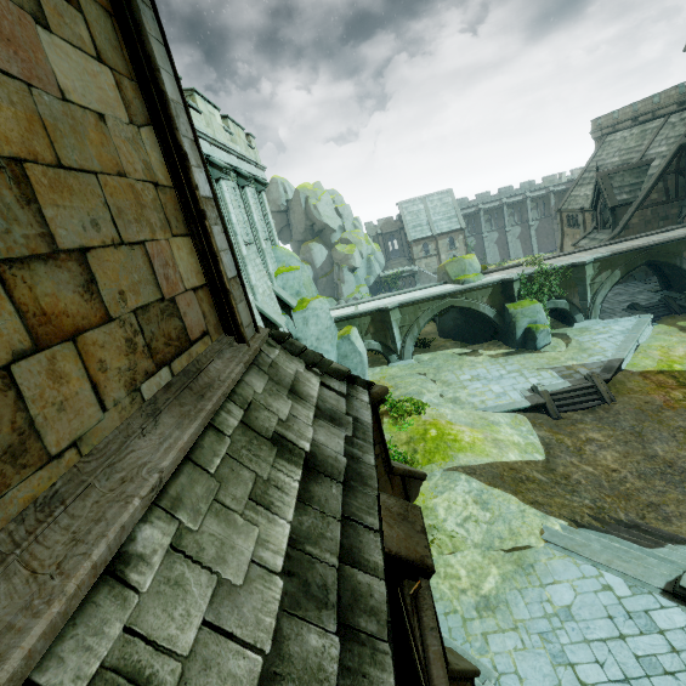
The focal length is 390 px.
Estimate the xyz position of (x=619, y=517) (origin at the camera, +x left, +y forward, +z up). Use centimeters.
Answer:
(-1022, 1466, -642)

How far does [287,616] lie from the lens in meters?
2.20

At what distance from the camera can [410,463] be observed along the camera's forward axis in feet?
58.2

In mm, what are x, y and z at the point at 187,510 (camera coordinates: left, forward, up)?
(904, 2277, -968)

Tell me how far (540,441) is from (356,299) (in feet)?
134

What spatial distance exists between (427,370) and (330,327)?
40.0 ft

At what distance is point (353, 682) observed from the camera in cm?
210

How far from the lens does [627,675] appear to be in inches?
381

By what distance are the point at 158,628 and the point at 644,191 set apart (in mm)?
44945

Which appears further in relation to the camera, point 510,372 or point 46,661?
point 510,372

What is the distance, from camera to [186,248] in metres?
3.87

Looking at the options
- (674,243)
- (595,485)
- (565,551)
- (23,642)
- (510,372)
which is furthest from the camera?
(674,243)

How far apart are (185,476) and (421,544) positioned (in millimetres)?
2096

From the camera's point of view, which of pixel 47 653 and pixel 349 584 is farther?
pixel 349 584

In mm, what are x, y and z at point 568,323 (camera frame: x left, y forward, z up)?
(-17612, 30498, 1592)

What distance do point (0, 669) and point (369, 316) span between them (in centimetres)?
2933

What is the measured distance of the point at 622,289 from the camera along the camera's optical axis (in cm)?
3516

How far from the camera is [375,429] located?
5901 mm

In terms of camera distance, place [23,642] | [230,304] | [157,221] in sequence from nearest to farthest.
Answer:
[23,642]
[157,221]
[230,304]

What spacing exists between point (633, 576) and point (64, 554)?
15.2m

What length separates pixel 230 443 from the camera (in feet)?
9.81

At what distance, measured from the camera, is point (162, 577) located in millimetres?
1912

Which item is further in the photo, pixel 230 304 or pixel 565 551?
pixel 565 551
